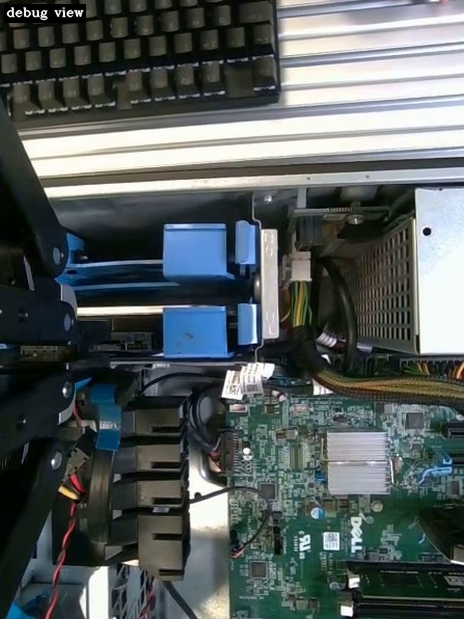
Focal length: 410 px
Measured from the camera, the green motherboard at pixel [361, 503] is 29.5 cm away.
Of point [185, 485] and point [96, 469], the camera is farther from point [185, 485].
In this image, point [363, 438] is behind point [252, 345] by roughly 11.6 cm.
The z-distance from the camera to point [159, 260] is 19.4 cm.
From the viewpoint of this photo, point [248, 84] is 30.8 cm away.
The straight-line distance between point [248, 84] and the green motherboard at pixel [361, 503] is 32.1 cm.
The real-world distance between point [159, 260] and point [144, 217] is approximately 2.1 cm.
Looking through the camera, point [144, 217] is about 19.1 cm away.
